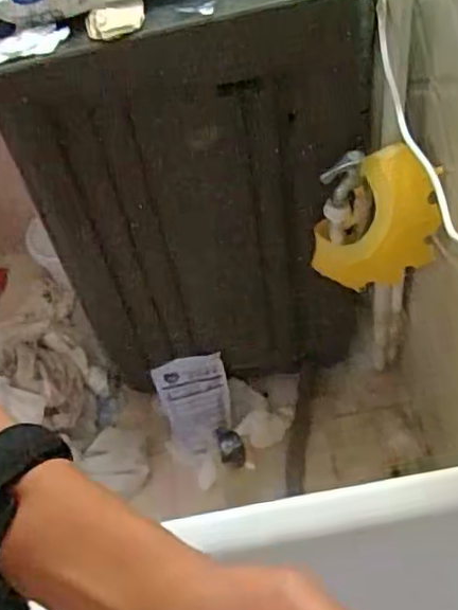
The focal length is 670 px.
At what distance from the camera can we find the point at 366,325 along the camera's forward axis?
128.0 centimetres

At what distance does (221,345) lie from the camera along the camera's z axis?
1309mm

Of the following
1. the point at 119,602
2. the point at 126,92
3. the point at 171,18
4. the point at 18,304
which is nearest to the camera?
the point at 119,602

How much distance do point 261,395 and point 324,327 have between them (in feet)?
0.68

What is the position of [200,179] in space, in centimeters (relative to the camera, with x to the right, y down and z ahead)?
(-4.2, -19.1, 99.5)

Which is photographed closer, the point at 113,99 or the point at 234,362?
the point at 113,99

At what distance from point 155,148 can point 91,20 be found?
0.23 metres

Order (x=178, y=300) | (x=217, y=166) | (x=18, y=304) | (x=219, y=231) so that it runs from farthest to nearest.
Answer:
(x=18, y=304) → (x=178, y=300) → (x=219, y=231) → (x=217, y=166)

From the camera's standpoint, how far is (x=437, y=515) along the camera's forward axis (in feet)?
1.31

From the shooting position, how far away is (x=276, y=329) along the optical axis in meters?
1.28

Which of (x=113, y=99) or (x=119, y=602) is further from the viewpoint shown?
(x=113, y=99)

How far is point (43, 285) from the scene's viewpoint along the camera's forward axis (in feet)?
5.20

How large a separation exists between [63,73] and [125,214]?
11.71 inches

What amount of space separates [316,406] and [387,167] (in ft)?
2.16

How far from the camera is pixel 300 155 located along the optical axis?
3.167ft

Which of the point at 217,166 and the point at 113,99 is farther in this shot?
the point at 217,166

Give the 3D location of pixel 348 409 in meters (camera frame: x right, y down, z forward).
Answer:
(0.248, 0.210, 1.409)

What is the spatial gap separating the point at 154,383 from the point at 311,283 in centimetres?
37.4

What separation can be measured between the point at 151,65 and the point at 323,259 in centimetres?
38.7

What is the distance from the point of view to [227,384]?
1.32 m

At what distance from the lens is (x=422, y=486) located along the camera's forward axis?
404mm

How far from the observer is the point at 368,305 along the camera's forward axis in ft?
4.06

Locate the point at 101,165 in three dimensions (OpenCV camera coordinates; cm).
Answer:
(-18.5, -20.4, 95.8)
